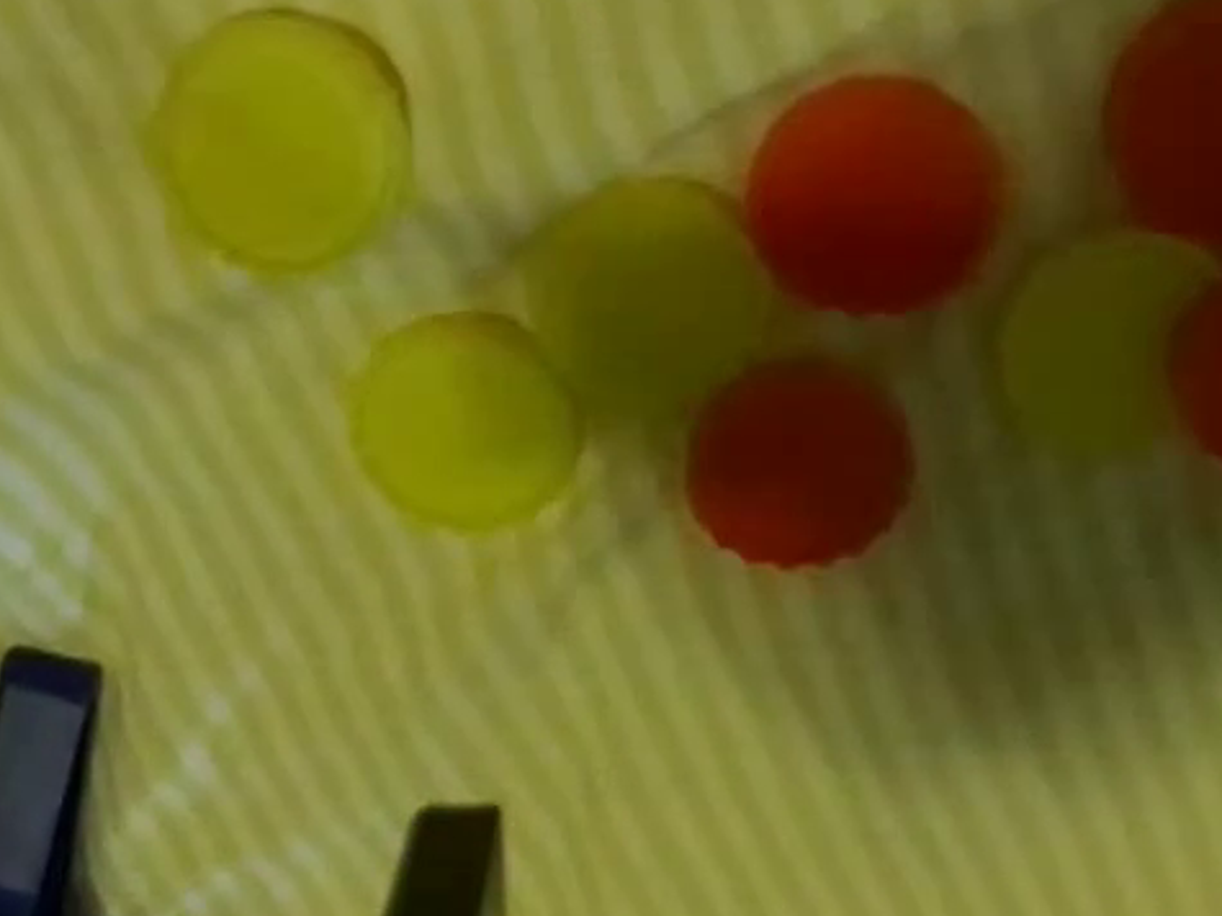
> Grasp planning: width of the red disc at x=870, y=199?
roughly 1.3 in
